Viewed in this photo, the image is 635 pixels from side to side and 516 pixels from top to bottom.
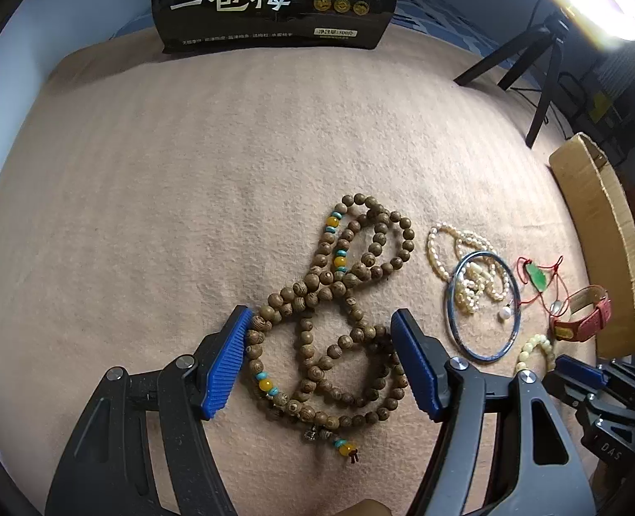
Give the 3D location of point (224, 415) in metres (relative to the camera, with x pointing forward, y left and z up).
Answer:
(0.100, 0.044, -0.075)

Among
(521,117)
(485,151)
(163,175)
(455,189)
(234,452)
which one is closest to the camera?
(234,452)

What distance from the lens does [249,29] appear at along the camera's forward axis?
0.164 m

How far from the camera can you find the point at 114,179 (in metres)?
0.125

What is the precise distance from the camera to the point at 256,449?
0.096 meters

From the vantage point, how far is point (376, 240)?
13.4cm

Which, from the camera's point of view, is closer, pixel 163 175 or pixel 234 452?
pixel 234 452

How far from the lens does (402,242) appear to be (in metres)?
0.139

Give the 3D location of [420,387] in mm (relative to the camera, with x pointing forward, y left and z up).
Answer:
(76, -35, -46)

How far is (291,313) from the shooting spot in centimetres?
11.9

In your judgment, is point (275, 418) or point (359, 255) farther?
point (359, 255)

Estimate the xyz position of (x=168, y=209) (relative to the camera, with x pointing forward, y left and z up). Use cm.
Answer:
(12.6, 8.4, 2.6)

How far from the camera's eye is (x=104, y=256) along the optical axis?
0.111m

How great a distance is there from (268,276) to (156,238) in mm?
67

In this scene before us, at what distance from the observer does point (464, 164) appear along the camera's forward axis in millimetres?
170

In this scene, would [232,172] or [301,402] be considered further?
[232,172]

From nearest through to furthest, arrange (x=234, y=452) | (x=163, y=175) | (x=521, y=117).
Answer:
(x=234, y=452) < (x=163, y=175) < (x=521, y=117)

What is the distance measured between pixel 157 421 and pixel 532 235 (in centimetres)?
29.1

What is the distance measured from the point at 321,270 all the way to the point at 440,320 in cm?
7.3

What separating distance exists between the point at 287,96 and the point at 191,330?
0.556 ft

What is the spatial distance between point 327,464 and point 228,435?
51 mm

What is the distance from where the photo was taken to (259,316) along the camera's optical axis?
111mm

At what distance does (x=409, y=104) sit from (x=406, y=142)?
0.053 meters
